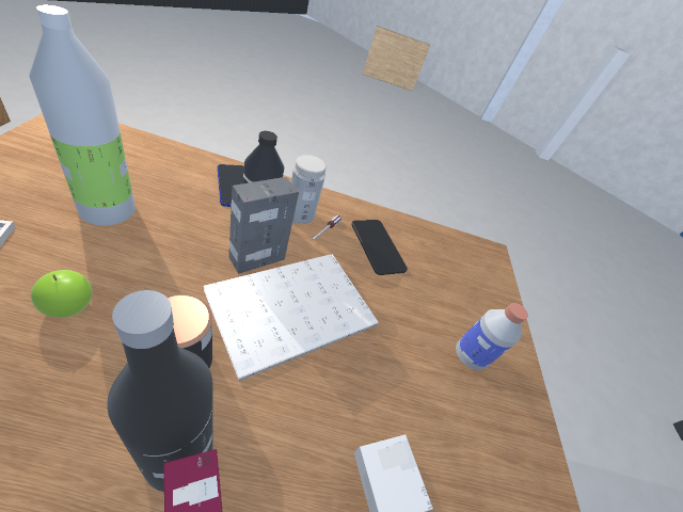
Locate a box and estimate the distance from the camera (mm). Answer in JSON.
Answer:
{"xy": [260, 222], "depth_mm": 548}

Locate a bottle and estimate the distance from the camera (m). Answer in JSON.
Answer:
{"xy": [158, 388], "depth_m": 0.240}

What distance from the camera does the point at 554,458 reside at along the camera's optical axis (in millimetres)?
530

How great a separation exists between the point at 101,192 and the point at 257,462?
473mm

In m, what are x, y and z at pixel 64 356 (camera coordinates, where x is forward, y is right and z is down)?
(0.451, -0.357, 0.130)

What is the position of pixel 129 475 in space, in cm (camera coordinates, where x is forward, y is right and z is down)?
(38.7, -23.5, 24.3)

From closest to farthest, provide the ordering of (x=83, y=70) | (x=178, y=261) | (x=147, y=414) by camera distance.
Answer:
(x=147, y=414) → (x=83, y=70) → (x=178, y=261)

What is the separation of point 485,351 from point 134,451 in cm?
48.8

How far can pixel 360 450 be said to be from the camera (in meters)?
0.44

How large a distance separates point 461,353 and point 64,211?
730mm

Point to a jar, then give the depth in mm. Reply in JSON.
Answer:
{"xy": [307, 187], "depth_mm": 665}

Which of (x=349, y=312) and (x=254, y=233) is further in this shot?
(x=349, y=312)

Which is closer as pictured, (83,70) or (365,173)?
(83,70)

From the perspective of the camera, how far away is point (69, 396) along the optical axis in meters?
0.42

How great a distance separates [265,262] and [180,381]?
1.274 feet

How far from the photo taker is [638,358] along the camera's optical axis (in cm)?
163.7

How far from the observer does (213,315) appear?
0.54 metres

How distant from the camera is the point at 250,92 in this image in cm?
246.7

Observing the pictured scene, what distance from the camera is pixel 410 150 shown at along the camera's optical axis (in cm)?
249.2

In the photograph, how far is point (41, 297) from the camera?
1.455 feet
